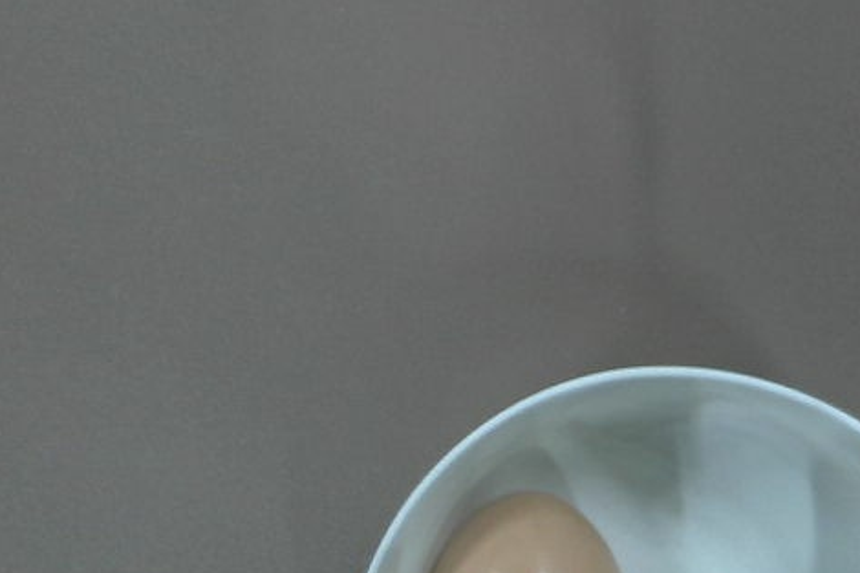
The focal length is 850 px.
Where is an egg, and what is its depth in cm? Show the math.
Pixel: (527, 562)
Edge pixels: (438, 559), (613, 559)
Apparent span = 613 - 438 = 175 px
Physical span ≈ 3.5 cm
Distance = focal length * physical span / apparent span = 850 * 3.5 / 175 = 17.0 cm
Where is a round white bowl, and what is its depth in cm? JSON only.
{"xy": [747, 506], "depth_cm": 17.9}
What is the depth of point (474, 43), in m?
0.202
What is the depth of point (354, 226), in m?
0.203
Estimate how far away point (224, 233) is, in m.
0.207
